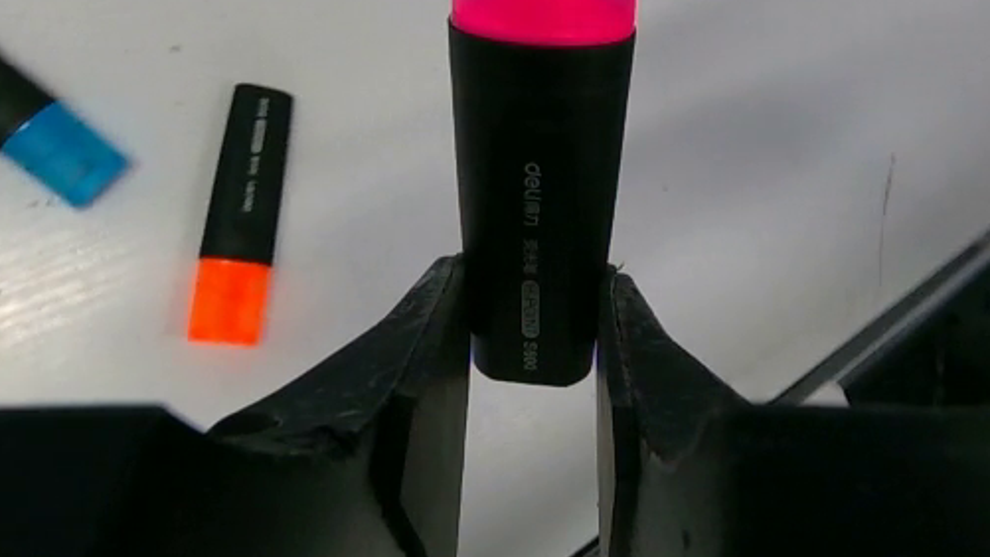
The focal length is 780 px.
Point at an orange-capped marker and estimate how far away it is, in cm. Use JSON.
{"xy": [240, 236], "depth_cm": 29.9}
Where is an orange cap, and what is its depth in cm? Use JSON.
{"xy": [232, 289], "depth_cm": 29.5}
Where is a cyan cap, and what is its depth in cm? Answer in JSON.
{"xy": [56, 147], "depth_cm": 27.3}
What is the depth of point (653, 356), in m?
0.097
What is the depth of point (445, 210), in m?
0.358
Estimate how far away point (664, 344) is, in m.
0.103
